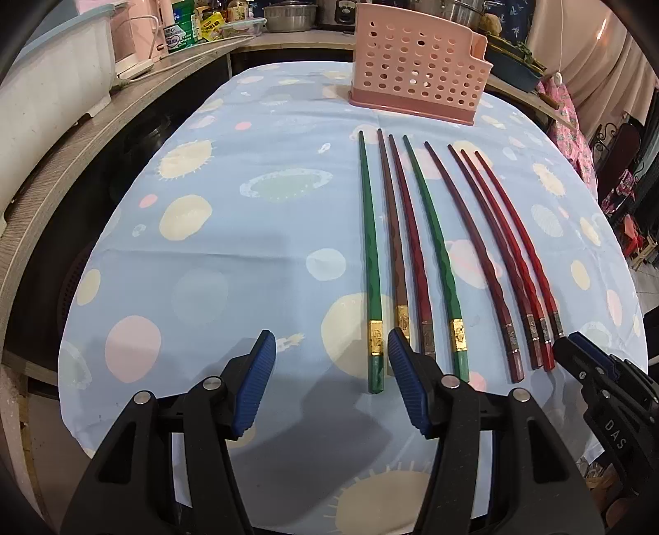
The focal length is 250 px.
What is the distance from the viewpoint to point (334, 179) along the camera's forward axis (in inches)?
7.82

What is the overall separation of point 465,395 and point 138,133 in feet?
2.02

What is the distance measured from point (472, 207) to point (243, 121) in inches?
10.40

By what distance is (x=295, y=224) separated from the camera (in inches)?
6.82

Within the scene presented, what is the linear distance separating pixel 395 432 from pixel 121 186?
2.101 ft

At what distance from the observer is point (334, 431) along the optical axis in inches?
4.23

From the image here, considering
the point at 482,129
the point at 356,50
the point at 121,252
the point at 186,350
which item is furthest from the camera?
the point at 482,129

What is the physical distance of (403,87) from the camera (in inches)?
9.91

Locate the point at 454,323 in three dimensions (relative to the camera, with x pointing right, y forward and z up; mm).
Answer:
(75, 137, -34)

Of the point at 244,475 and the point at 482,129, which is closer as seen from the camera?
the point at 244,475

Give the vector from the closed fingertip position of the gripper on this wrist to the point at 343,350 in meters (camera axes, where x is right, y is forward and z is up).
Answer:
(0.007, 0.001, -0.010)

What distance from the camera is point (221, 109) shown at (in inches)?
10.88

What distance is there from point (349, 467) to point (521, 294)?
16.2 centimetres

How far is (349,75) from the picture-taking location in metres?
0.36

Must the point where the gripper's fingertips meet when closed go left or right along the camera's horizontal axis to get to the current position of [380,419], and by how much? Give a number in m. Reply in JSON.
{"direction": "right", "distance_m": 0.026}

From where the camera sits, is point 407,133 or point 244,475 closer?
point 244,475

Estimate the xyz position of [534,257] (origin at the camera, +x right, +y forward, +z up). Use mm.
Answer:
(176, 166, 8)

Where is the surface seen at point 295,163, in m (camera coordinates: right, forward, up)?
(-0.030, 0.208, 0.091)

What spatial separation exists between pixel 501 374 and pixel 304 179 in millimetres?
204

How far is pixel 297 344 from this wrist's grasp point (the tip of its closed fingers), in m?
0.02

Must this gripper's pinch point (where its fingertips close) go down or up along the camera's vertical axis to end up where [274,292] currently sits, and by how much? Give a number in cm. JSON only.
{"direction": "up", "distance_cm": 2.0}

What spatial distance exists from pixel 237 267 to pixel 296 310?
0.160 feet

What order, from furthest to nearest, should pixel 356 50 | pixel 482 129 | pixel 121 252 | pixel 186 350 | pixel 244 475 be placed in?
1. pixel 482 129
2. pixel 356 50
3. pixel 121 252
4. pixel 186 350
5. pixel 244 475

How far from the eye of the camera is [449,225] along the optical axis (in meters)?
0.18

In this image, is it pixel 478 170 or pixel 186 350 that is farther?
pixel 478 170

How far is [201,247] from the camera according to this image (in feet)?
0.53

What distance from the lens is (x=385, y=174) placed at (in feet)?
0.67
